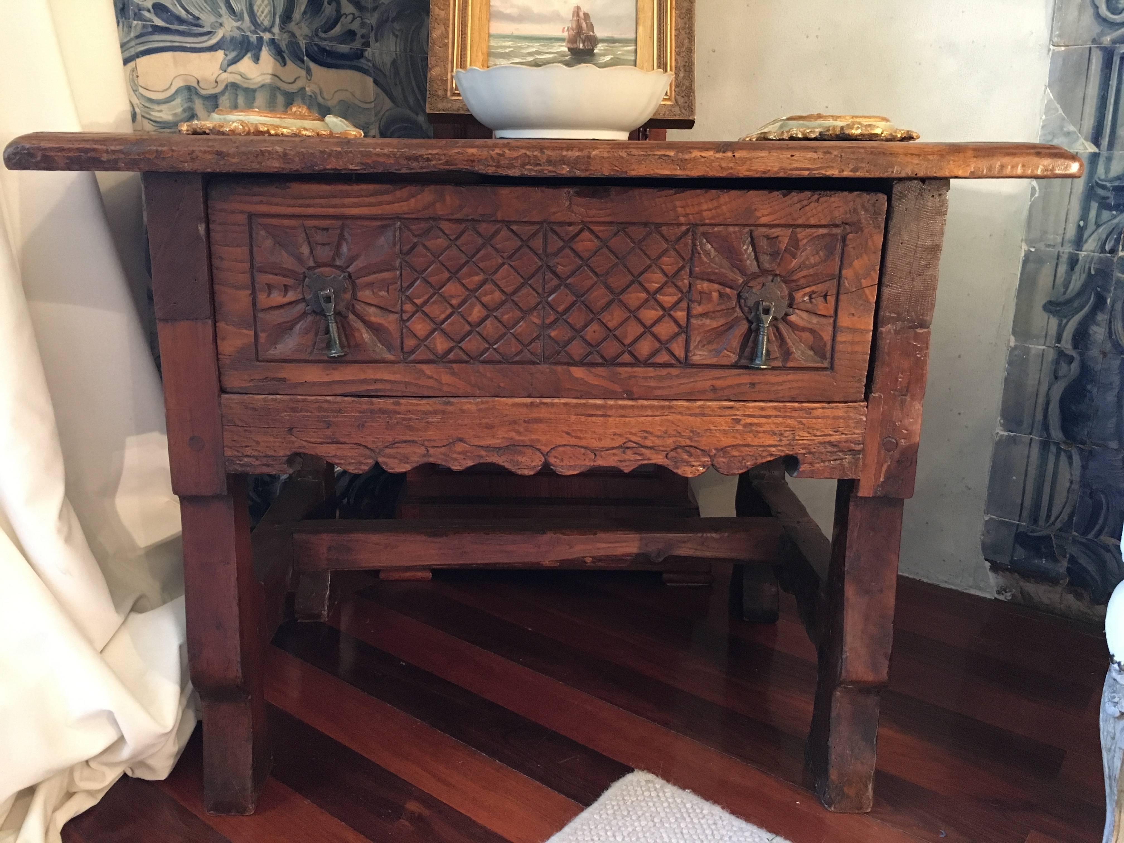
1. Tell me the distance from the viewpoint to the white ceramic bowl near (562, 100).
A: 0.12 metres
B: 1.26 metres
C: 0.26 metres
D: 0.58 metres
B
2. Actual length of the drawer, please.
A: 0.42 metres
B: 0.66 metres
B
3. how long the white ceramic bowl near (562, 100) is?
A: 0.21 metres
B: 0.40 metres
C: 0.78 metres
A
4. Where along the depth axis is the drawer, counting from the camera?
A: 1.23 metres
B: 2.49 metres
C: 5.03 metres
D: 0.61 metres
A
